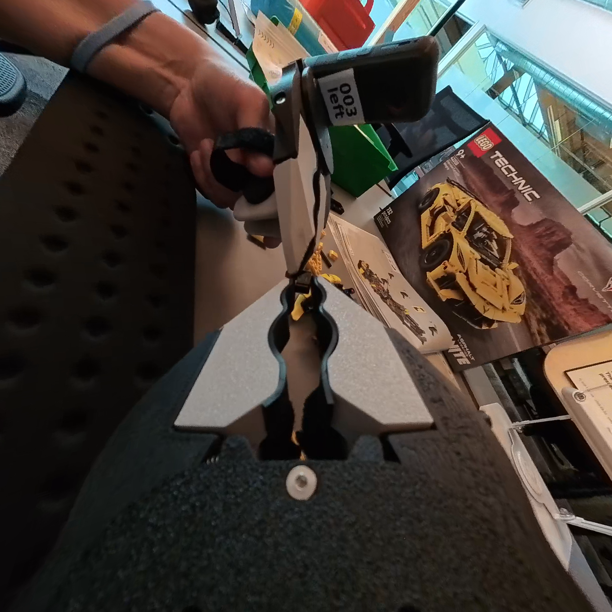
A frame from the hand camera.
Input: From the camera, how far is point (176, 366) in inches?
Output: 3.1
Input: More than 4 in between the camera and point (11, 104)?
Output: yep
Input: What's the camera depth reading for point (364, 185) in inches?
Output: 22.5
Input: Work out how far point (537, 215) is from the camera's viewpoint. [inches]
Output: 16.0
Input: What's the depth to point (539, 246) in inches?
Output: 15.8
Input: between point (129, 571) and point (513, 326) which is further from camera
Output: point (513, 326)
